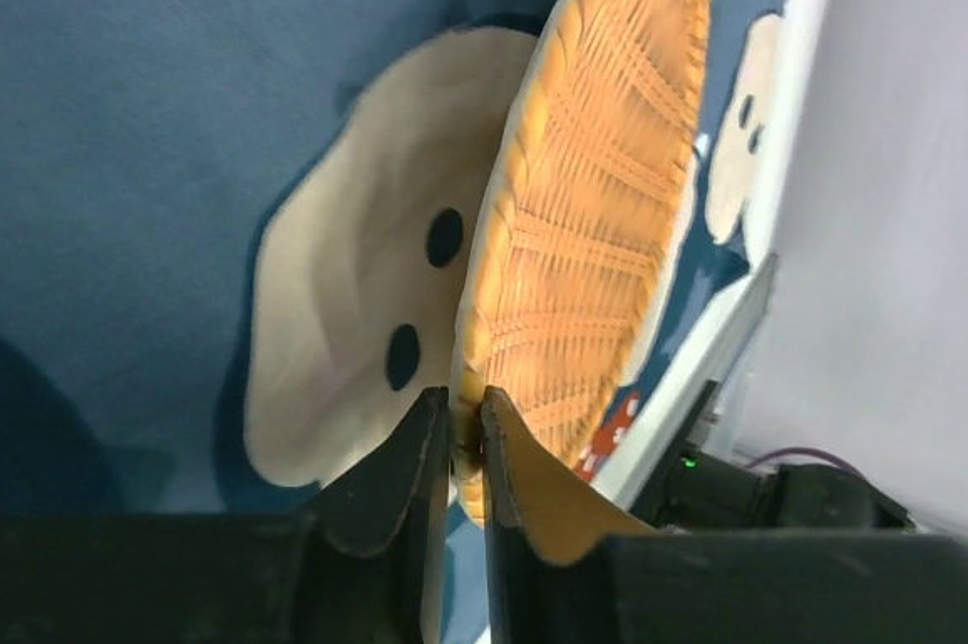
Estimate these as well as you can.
Operator: Are you pointing at the woven plate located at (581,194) closely enough that the miss is under 0.05 m?
Robot: yep
Operator: After a 0.2 m push forward along its pointing axis, is the end effector still shy of the woven plate?
Robot: nope
